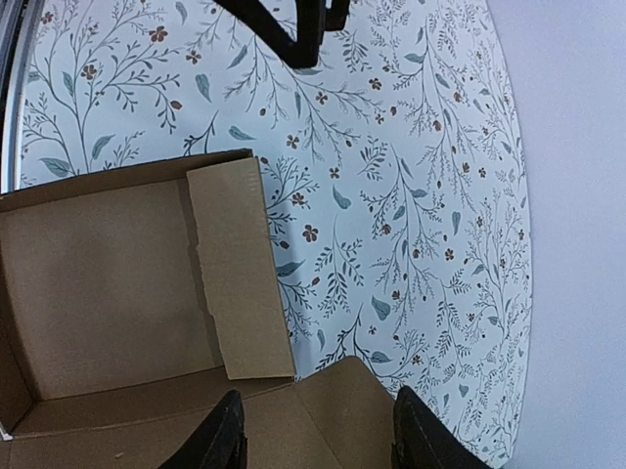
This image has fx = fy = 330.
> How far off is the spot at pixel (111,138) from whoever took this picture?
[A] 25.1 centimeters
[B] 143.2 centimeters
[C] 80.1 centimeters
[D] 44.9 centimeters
A
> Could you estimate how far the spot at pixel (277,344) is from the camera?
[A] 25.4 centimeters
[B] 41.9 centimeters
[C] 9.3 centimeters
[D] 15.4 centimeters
A
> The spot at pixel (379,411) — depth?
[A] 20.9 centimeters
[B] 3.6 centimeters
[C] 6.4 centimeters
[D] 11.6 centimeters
A
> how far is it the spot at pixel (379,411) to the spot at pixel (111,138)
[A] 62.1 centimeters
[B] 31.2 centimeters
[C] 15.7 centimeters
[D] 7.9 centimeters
B
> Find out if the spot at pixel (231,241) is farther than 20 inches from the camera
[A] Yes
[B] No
B
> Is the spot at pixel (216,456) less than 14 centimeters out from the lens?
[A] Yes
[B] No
A
